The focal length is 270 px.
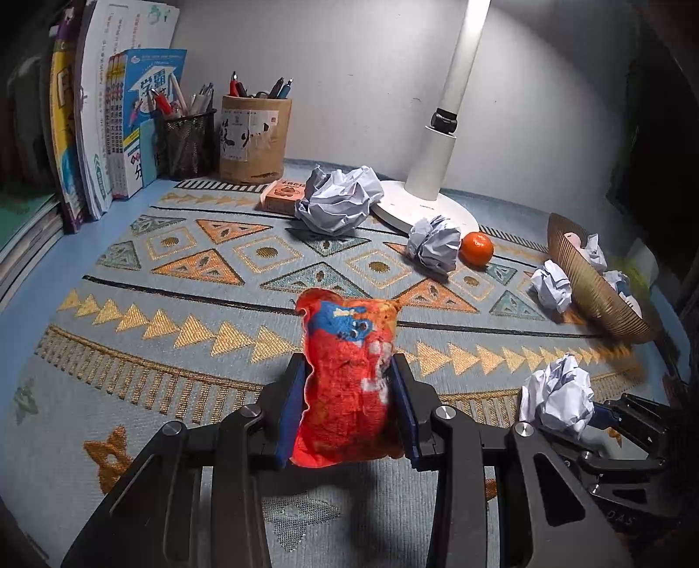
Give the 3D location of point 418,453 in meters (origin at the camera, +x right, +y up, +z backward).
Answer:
(0.021, -0.046, -0.065)

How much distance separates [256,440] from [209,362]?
9.0 centimetres

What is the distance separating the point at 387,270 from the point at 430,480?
17.3 cm

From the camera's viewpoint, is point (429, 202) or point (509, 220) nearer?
point (429, 202)

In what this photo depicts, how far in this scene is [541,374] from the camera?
0.150m

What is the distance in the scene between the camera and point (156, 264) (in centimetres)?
18.6

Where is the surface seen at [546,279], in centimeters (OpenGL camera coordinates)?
(21.7, 1.3, -23.2)

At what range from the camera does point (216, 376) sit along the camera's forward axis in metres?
0.135

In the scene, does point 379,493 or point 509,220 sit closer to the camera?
point 379,493

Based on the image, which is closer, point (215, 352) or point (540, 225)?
point (215, 352)

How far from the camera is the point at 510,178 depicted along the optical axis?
39.3cm

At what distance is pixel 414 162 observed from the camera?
33.2 cm

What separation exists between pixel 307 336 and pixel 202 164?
35.1 cm

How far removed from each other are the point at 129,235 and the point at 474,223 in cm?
42.0

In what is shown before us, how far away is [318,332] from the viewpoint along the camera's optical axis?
0.372ft

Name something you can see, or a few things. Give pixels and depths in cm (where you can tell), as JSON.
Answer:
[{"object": "pink box", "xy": [282, 201], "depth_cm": 26.6}, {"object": "mat", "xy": [175, 271], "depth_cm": 18.6}, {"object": "mesh pen holder", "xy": [186, 142]}, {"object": "brown pen cup", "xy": [254, 140], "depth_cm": 28.0}]

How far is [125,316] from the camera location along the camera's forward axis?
0.472ft

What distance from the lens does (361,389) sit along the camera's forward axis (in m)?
0.098
